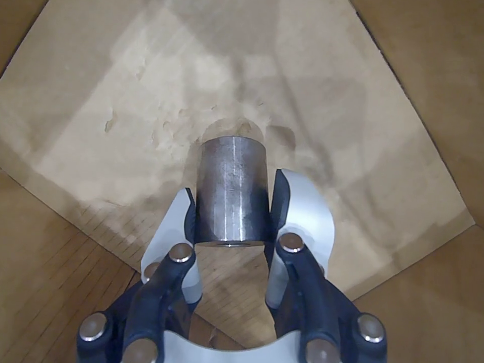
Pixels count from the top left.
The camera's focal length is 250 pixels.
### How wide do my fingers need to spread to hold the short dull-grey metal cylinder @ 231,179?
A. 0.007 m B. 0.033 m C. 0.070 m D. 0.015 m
B.

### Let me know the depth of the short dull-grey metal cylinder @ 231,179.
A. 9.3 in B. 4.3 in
B.

